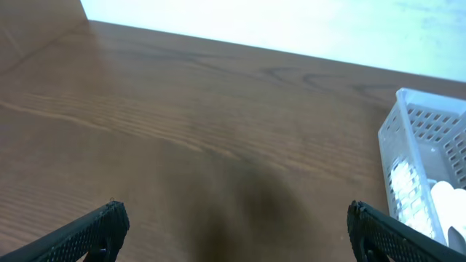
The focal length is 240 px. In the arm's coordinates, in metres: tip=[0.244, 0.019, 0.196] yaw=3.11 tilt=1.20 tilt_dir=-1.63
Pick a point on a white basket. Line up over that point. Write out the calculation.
White basket: pixel (423, 129)
Where the gripper would land: below the image
Error right in the image ≈ 0.331 m
Error up in the image ≈ 0.231 m
Image right, in the arm's axes = (cos(yaw), sin(yaw)) = (cos(3.11), sin(3.11)) = (-1.000, 0.032)
Image up, in the arm's axes = (-sin(yaw), cos(yaw)) = (-0.032, -1.000)
Move = error right × image right + error up × image up = 0.331 × (-1.000, 0.032) + 0.231 × (-0.032, -1.000) = (-0.338, -0.220) m
New position = tip + move = (0.244, 0.019) + (-0.338, -0.220) = (-0.094, -0.201) m
Distance to move = √((-0.338)² + (-0.220)²) = 0.403 m
Lined up before the move (within 0.02 m)? 0.403 ≥ 0.02, so no
